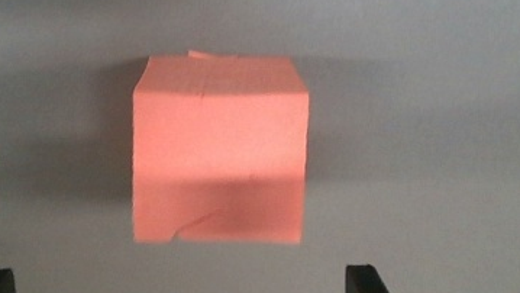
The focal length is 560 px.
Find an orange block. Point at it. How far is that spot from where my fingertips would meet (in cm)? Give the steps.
Where the fingertips would meet: at (182, 280), depth ≈ 16.4 cm
Orange block: at (220, 124), depth ≈ 19.3 cm
Forward = object depth - fingertip depth = 19.3 - 16.4 = 2.9 cm
Right of the fingertips ≈ 1.1 cm
Down from the fingertips ≈ -4.3 cm
Distance = √(forward² + right² + down²) = √(2.9² + 1.1² + (-4.3)²) = 5.3 cm
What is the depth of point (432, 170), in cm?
26.9
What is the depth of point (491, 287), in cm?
28.5
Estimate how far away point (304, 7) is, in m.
0.249
